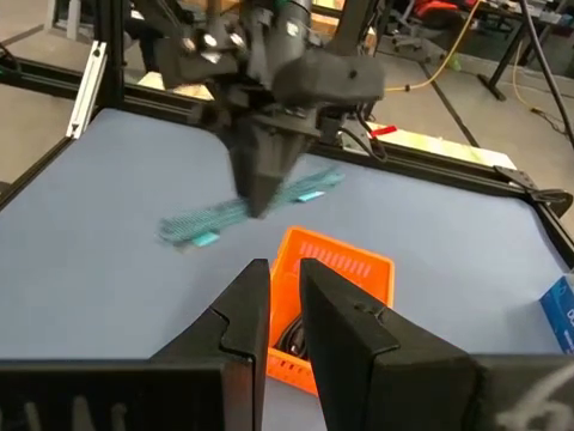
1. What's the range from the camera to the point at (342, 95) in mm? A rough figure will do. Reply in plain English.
The point at (342, 95) is at a depth of 227 mm.
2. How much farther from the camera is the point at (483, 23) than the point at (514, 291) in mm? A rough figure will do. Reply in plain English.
The additional distance from the camera to the point at (483, 23), beyond the point at (514, 291), is 3318 mm.
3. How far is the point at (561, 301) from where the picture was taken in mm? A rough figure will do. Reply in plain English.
Relative to the camera, the point at (561, 301) sits at a depth of 452 mm.
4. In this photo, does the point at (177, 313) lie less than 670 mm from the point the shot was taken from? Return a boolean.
true
